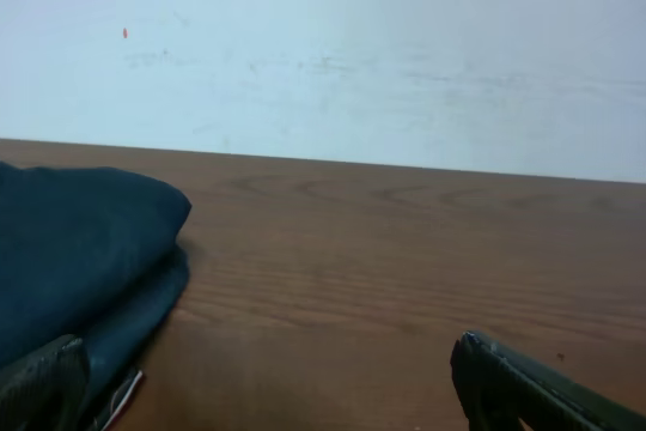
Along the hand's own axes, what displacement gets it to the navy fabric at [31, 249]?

0.136 meters to the left, 0.042 meters down and 0.118 meters forward

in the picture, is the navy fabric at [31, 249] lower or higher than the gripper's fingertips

Higher

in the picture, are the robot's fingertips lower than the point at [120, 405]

Nope

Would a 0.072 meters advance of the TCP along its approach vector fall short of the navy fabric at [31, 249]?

Yep

